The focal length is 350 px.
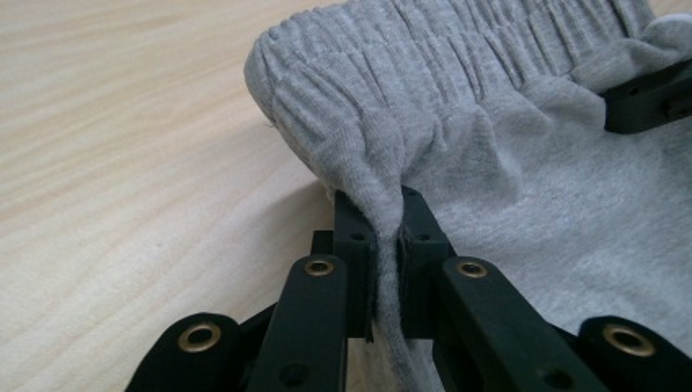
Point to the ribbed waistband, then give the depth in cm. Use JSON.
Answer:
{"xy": [425, 74], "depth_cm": 11.1}

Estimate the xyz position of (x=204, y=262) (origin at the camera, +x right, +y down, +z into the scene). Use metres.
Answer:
(-0.056, 0.027, 0.142)

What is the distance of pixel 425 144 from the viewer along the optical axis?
0.343 feet

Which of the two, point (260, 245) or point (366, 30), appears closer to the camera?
point (366, 30)

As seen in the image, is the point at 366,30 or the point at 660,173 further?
the point at 660,173

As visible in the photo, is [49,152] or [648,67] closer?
[648,67]

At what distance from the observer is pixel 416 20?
0.387 feet

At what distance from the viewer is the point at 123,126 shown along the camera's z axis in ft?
0.546

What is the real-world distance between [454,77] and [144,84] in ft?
0.508

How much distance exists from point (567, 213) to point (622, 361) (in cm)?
7.9

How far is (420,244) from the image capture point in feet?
0.252

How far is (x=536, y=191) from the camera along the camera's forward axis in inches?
4.82

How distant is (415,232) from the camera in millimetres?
80

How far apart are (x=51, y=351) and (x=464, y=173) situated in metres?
0.150

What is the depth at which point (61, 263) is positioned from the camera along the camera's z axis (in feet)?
0.436

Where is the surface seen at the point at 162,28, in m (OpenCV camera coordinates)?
(-0.105, -0.096, 0.202)

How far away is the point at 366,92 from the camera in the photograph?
102mm

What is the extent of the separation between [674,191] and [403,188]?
0.391ft
